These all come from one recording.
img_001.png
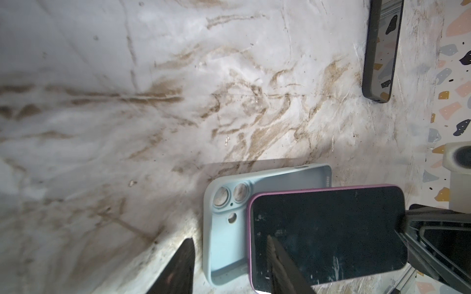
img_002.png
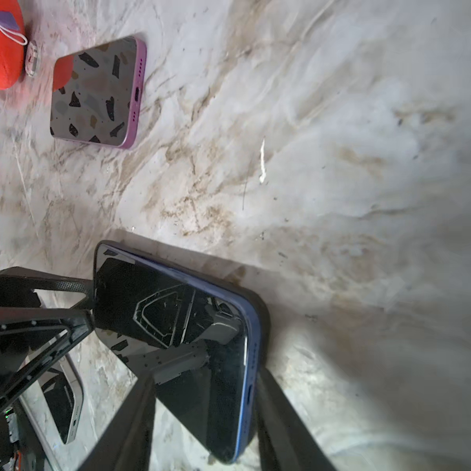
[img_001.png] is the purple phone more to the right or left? Right.
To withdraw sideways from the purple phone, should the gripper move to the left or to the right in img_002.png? Right.
